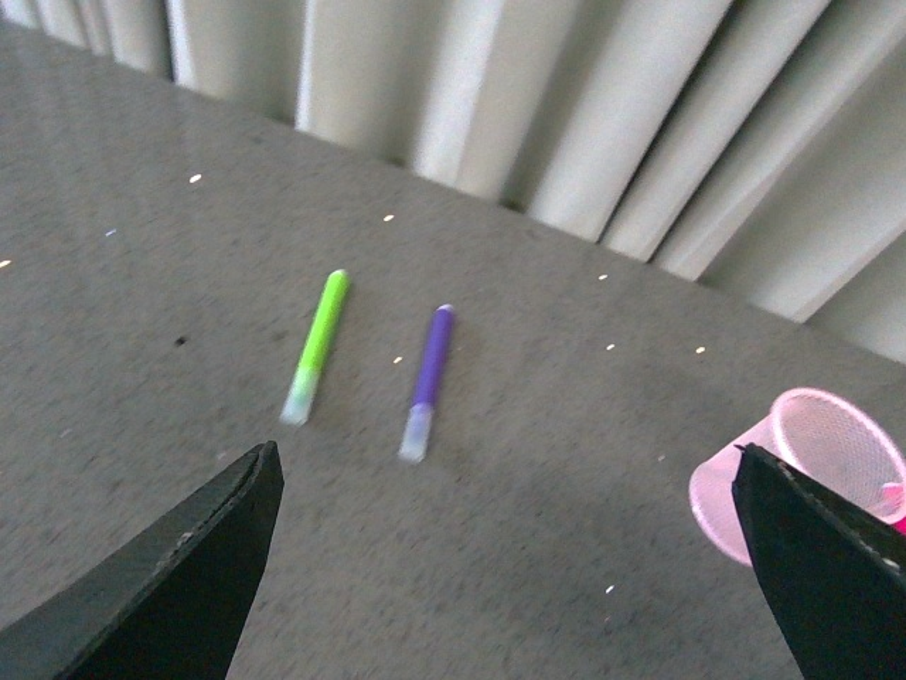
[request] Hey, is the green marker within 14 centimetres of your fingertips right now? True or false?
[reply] False.
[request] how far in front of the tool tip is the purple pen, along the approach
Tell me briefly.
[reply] About 25.6 centimetres.
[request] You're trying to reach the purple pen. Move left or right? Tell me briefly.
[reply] Left, I think.
